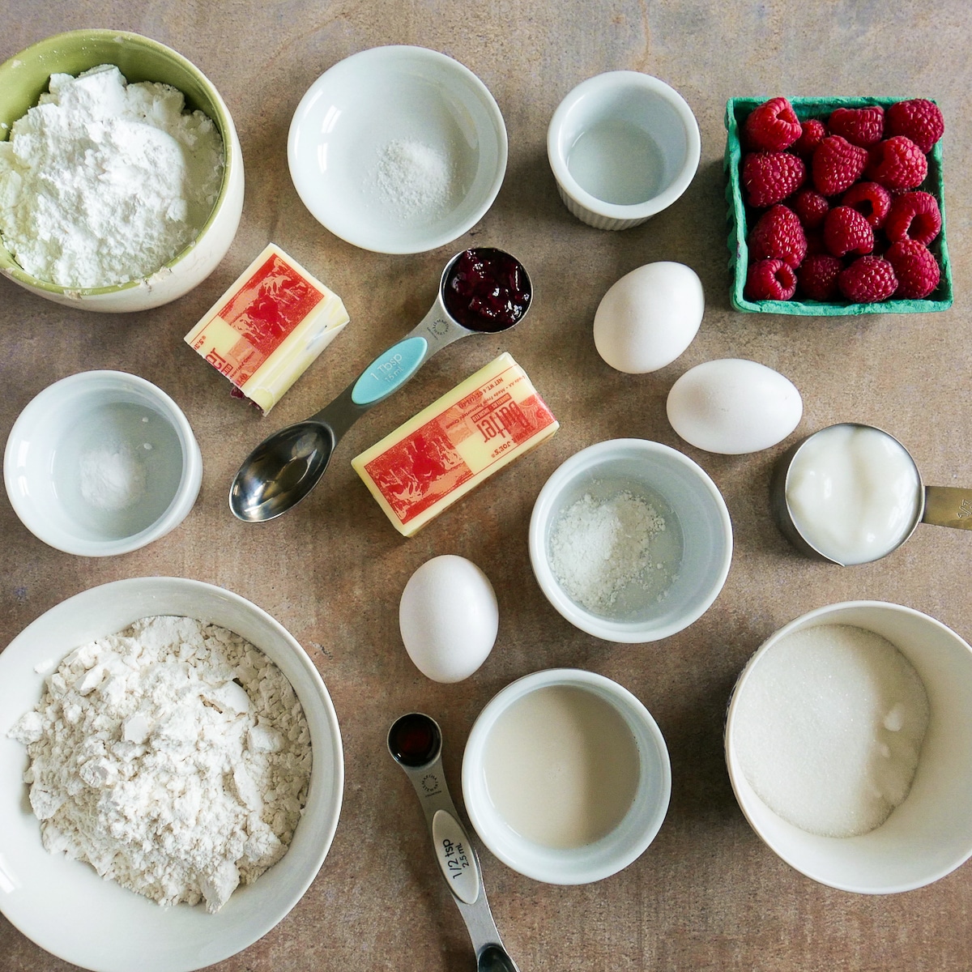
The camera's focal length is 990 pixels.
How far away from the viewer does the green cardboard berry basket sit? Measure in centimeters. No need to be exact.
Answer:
approximately 43 centimeters
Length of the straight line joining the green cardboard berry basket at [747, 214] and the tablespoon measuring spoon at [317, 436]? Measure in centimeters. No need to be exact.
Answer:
approximately 21 centimeters
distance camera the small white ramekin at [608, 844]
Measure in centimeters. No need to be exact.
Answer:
approximately 41 centimeters
